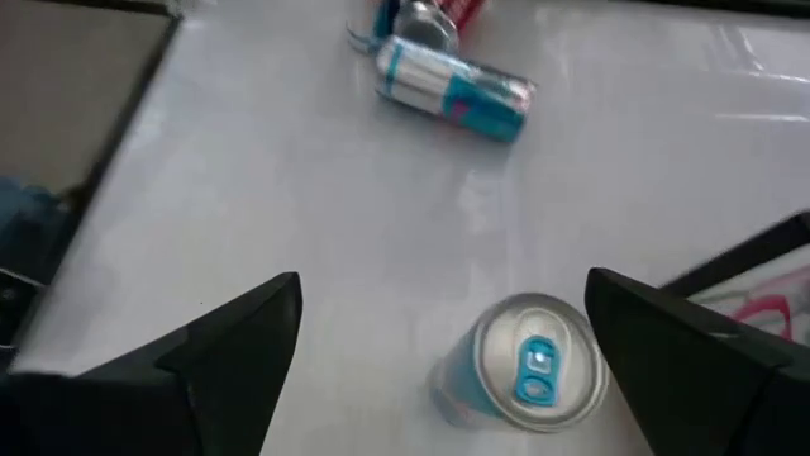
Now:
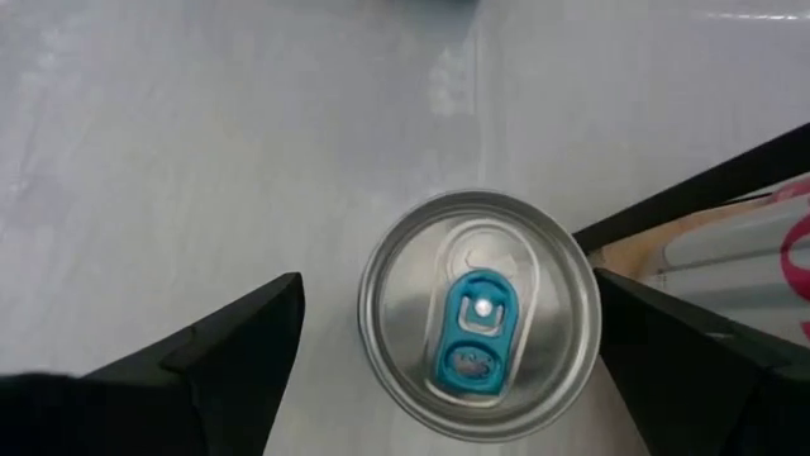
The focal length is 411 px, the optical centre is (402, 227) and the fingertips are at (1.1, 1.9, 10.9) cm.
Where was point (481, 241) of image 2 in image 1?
[535, 320]
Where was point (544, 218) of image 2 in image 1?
[569, 306]
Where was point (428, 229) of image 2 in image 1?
[504, 314]
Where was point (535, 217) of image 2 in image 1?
[564, 306]
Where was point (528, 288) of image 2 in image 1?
[564, 346]
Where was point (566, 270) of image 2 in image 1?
[584, 335]
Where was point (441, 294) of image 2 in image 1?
[516, 350]
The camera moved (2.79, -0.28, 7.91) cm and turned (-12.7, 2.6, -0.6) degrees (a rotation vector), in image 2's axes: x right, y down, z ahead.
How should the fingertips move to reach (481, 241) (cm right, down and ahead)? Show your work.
Same point in image 1: (535, 320)
Lens distortion: small
Without the rotation = (535, 320) rotated by (12.7, -2.6, 0.6) degrees = (511, 228)
Shift in x = 511 - 481 = 30 px
Pixels from centre = 511 - 402 = 109 px
Depth = (focal length * move right - pixels from centre * move ahead) / shift = (411 * 2.79 - 109 * 7.91) / 30 = (1146.69 - 862.19) / 30 = 284.5 / 30 = 9.5 cm
Right of the camera = (x - centre x) * depth / focal length = (481 - 402) * 9.5 / 411 = 1.8 cm
Down from the camera = (y - centre y) * depth / focal length = (241 - 227) * 9.5 / 411 = 0.3 cm
Offset = (right, down, depth) - fingertips = (1.8, 0.3, 9.5) - (1.1, 1.9, 10.9) = (0.7, -1.6, -1.4) cm
Between the fingers? no
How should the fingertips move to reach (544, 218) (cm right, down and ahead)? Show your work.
Same point in image 1: (569, 306)
Lens distortion: small
Without the rotation = (569, 306) rotated by (12.7, -2.6, 0.6) degrees = (545, 215)
Shift in y = 215 - 218 = -3 px, too small to triangulate
Depth by eye ≈ 9.2 cm
Right of the camera = (x - centre x) * depth / focal length = (544 - 402) * 9.2 / 411 = 3.2 cm
Down from the camera = (y - centre y) * depth / focal length = (218 - 227) * 9.2 / 411 = -0.2 cm
Offset = (right, down, depth) - fingertips = (3.2, -0.2, 9.2) - (1.1, 1.9, 10.9) = (2.1, -2.1, -1.7) cm
Between the fingers? no
